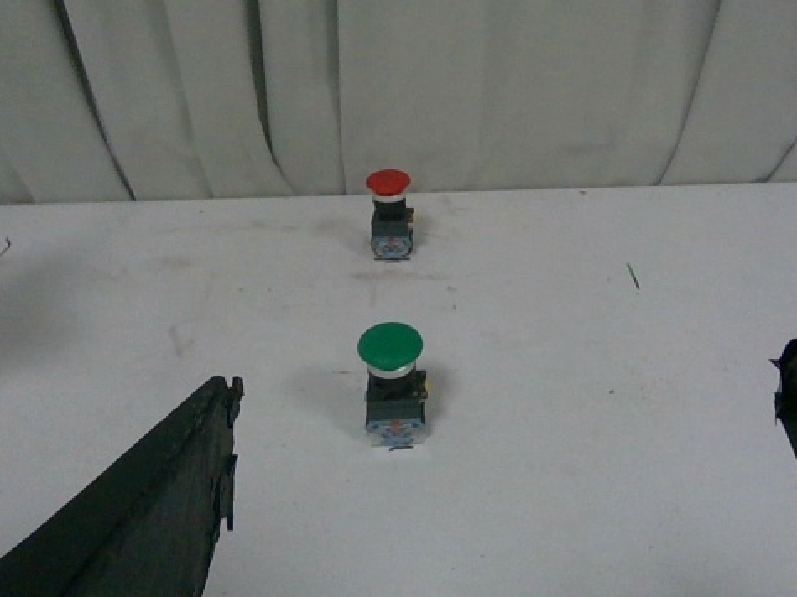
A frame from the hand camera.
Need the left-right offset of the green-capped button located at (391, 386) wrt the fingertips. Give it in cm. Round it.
3 cm to the left.
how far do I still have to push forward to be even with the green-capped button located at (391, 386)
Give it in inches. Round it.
9 in.
